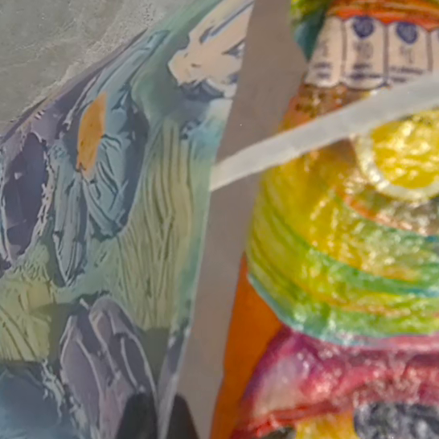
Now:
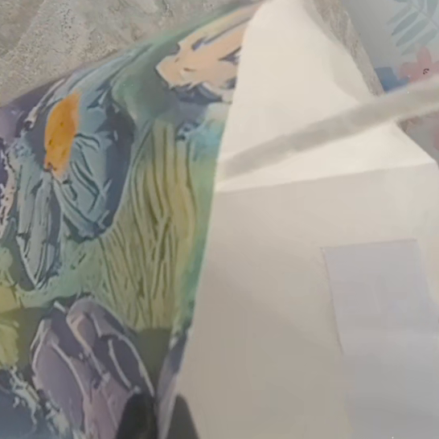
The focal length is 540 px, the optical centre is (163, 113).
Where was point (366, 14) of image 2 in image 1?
out of view
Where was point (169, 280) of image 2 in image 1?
moved
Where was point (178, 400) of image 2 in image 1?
on the gripper
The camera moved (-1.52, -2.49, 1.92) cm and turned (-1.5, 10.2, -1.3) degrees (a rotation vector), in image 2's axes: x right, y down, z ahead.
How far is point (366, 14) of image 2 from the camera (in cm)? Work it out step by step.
Match in image 1: out of view, so can't triangulate
Depth by eye: about 82.0 cm
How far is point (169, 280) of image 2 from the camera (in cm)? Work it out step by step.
Match in image 1: it moved, so can't triangulate
Depth by eye: about 9.1 cm
